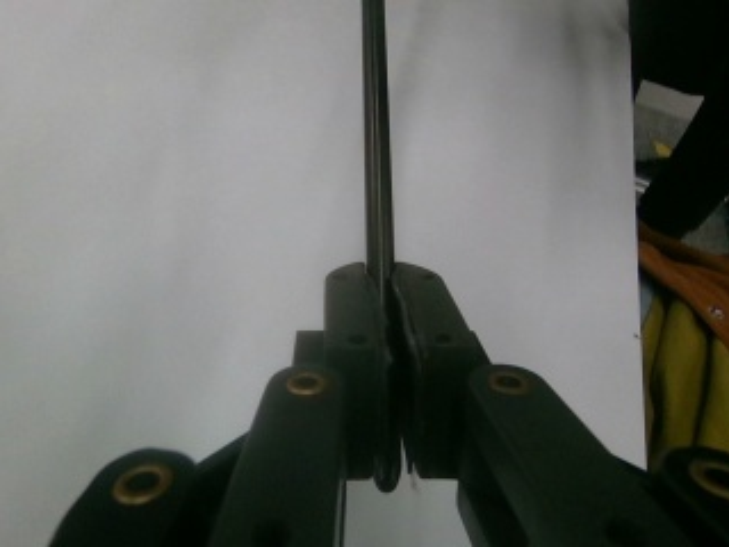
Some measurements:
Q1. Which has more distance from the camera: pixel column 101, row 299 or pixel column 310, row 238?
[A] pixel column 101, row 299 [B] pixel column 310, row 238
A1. B

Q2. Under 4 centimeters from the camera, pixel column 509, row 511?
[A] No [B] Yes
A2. A

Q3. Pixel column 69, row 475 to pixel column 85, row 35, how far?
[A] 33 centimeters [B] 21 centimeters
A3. B

